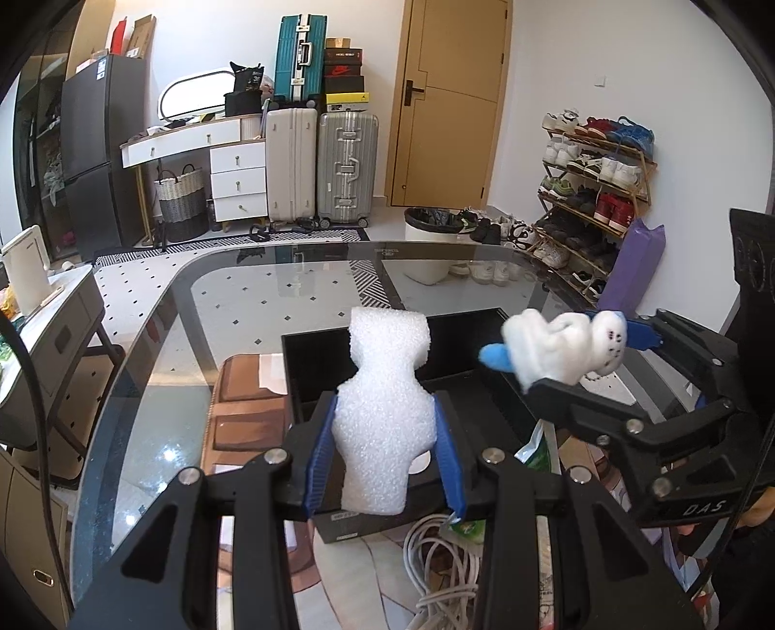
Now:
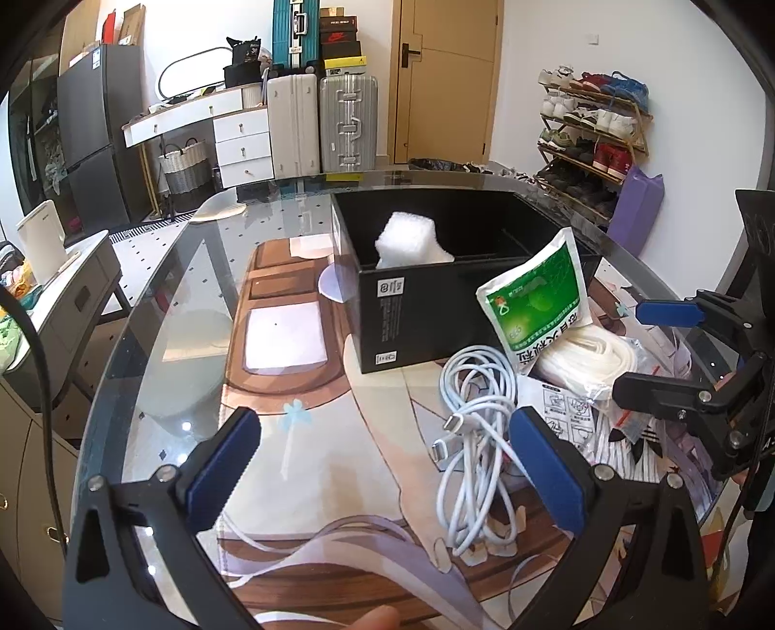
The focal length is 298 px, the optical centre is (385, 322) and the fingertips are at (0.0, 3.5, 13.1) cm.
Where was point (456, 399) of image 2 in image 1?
[420, 581]
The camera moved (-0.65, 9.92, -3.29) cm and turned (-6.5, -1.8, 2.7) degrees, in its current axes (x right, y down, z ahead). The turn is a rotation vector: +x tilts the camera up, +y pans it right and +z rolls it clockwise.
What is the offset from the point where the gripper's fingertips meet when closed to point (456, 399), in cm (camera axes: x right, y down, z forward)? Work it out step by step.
Match in image 1: (420, 581)
Lens distortion: too large to triangulate
Depth by eye ≈ 15.8 cm
Right of the camera ≈ 3.9 cm
Down from the camera ≈ 4.3 cm
From the fingertips = (right, down, depth) - fingertips = (3.9, 4.3, 15.8) - (0.0, 3.5, 13.1) = (3.9, 0.8, 2.7) cm
Between the fingers? no
